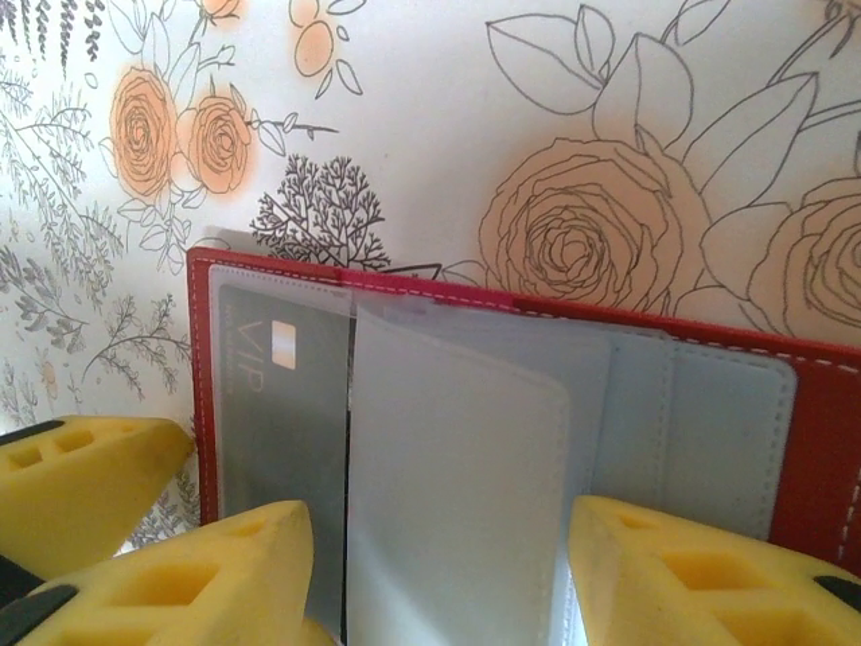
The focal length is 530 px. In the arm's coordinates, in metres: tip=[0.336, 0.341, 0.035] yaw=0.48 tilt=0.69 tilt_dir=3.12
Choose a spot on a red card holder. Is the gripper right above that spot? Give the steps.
Red card holder: at (817, 514)
Going straight down, the gripper lands at: (469, 502)
Error right in the image ≈ 0.055 m
Error up in the image ≈ 0.010 m (measured parallel to the ground, though from here the point appears below the landing spot)
Image right, in the arm's axes = (cos(yaw), sin(yaw)) = (cos(0.48), sin(0.48)) = (0.887, 0.462)
Image up, in the arm's axes = (-sin(yaw), cos(yaw)) = (-0.462, 0.887)
Move = error right × image right + error up × image up = 0.055 × (0.887, 0.462) + 0.010 × (-0.462, 0.887) = (0.044, 0.034) m
Target = tip + move = (0.336, 0.341) + (0.044, 0.034) = (0.380, 0.375) m
Distance to move = √(0.044² + 0.034²) = 0.056 m
Lined up (within 0.02 m)? 0.056 ≥ 0.02, so no
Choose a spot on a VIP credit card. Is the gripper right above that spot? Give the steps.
VIP credit card: at (283, 376)
Going straight down, the gripper lands at: (469, 502)
Error right in the image ≈ -0.055 m
Error up in the image ≈ 0.018 m
Image right, in the arm's axes = (cos(yaw), sin(yaw)) = (cos(0.48), sin(0.48)) = (0.887, 0.462)
Image up, in the arm's axes = (-sin(yaw), cos(yaw)) = (-0.462, 0.887)
Move = error right × image right + error up × image up = -0.055 × (0.887, 0.462) + 0.018 × (-0.462, 0.887) = (-0.057, -0.009) m
Target = tip + move = (0.336, 0.341) + (-0.057, -0.009) = (0.279, 0.332) m
Distance to move = √((-0.057)² + (-0.009)²) = 0.058 m
Lined up (within 0.02 m)? 0.058 ≥ 0.02, so no
